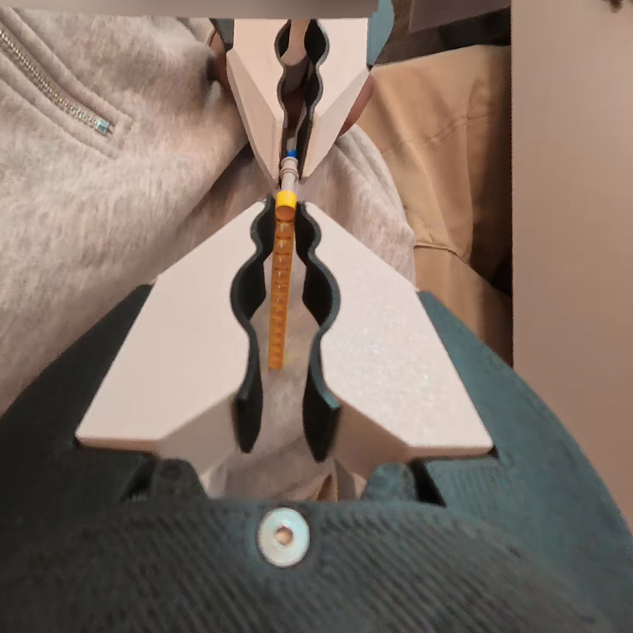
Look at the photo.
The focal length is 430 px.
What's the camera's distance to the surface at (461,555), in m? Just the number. 0.056
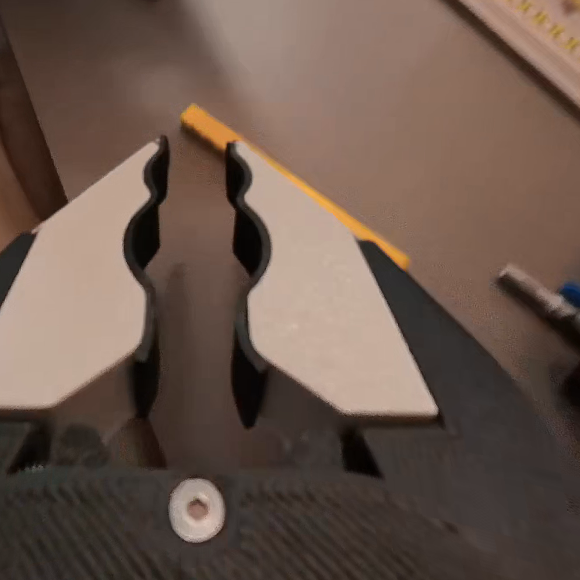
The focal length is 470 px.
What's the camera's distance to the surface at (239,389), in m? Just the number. 0.087
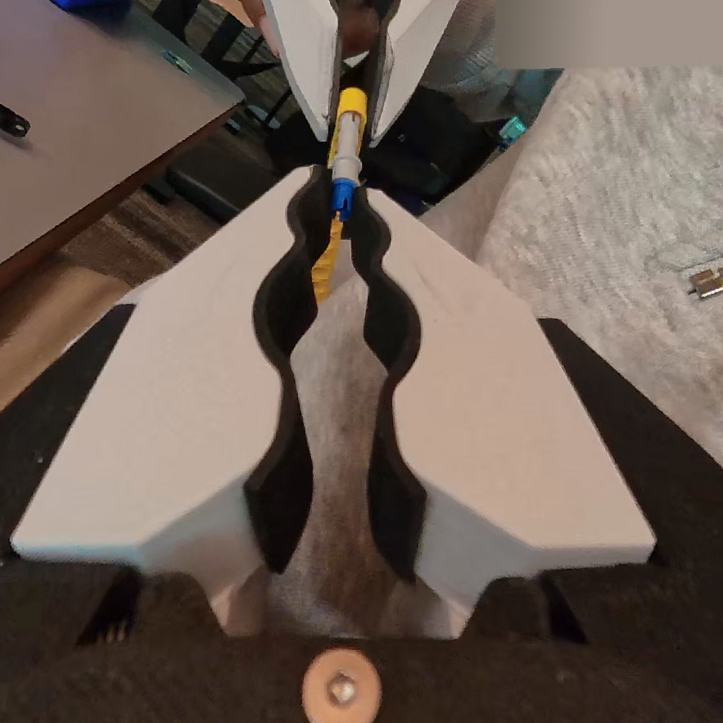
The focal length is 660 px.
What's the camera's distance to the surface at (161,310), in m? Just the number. 0.093
